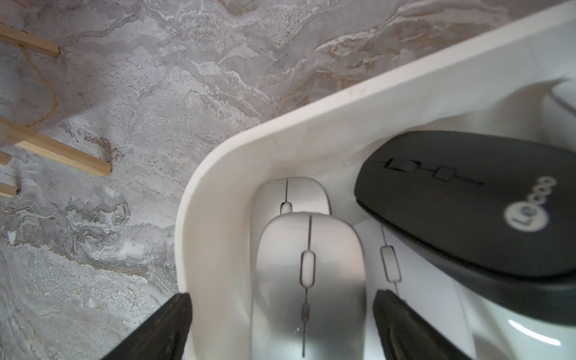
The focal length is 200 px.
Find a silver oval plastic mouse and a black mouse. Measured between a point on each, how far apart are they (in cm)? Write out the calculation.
Silver oval plastic mouse: at (309, 284), depth ~ 9.4 cm
Black mouse: at (477, 195), depth ~ 7.8 cm
Difference in the image plane ~ 7.5 cm
Depth difference = 9.4 - 7.8 = 1.6 cm
Total distance = sqrt(difference in the image plane**2 + depth difference**2) = sqrt(7.5**2 + 1.6**2) = 7.7 cm
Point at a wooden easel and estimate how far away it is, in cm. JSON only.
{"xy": [61, 150], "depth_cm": 17.8}
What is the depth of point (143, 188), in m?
0.20
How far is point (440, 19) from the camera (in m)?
0.12
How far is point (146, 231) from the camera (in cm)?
19.2
